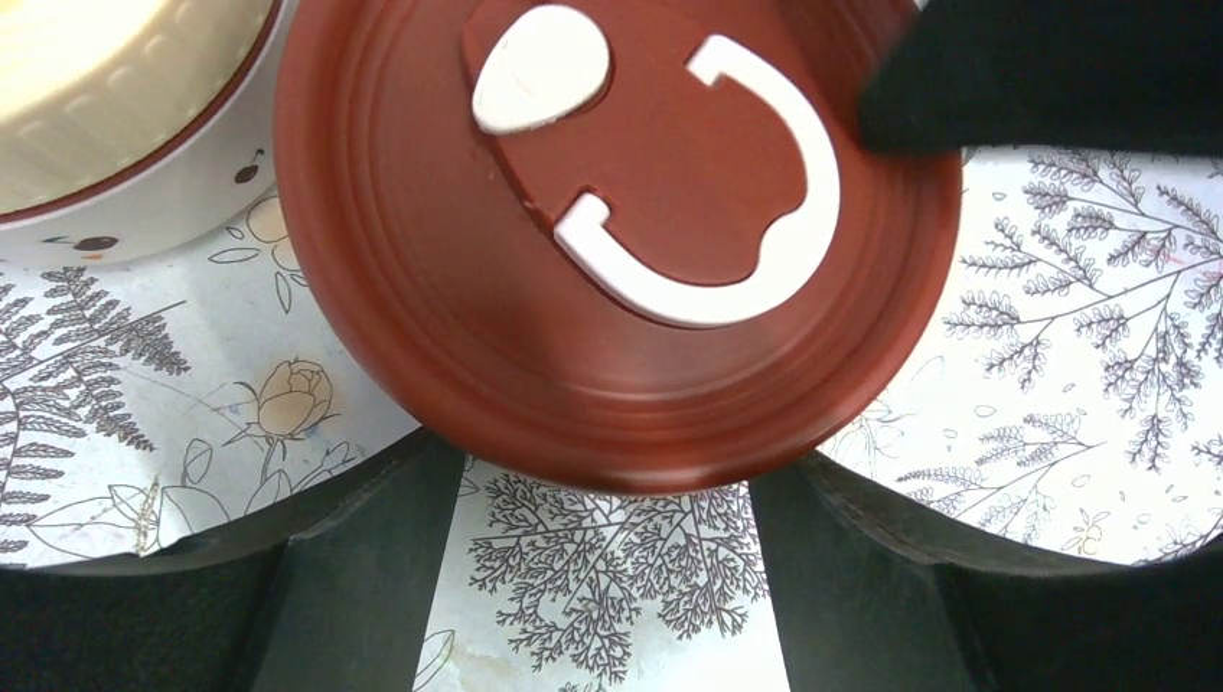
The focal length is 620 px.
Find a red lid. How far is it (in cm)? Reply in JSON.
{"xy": [550, 299], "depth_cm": 9.4}
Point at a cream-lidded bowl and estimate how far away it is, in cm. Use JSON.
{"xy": [137, 78], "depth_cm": 9.1}
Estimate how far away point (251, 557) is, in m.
0.07
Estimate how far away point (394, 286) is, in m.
0.09
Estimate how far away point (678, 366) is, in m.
0.10
